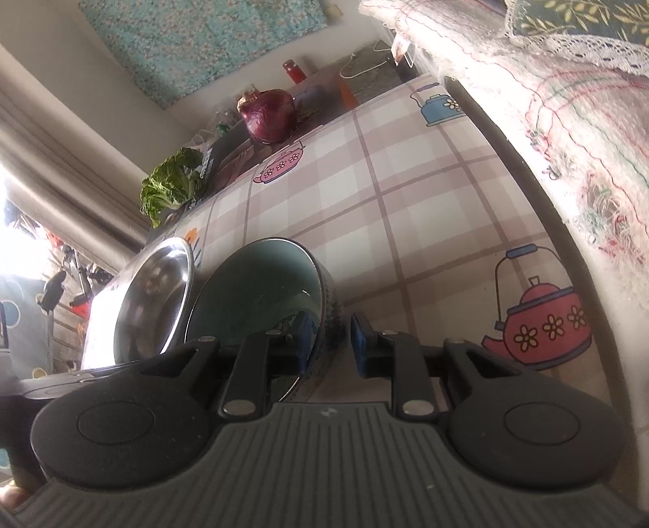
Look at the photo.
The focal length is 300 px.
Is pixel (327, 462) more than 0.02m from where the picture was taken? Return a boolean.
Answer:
true
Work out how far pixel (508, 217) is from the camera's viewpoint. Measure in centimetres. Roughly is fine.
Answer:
17cm
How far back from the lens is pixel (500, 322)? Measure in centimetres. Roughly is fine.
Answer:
14cm
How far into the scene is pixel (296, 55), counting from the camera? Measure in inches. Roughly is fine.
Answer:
62in
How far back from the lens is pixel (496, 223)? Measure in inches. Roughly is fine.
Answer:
7in
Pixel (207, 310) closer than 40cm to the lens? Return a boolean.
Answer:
true
